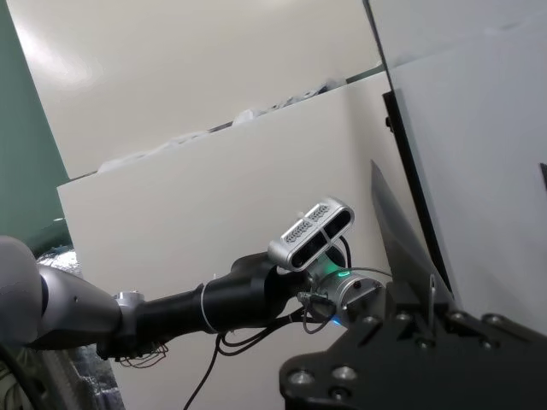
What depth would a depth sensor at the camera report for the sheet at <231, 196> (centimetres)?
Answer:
105.6 cm.
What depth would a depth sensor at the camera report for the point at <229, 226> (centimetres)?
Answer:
106.0 cm.
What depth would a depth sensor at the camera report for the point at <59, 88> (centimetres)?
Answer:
123.1 cm.
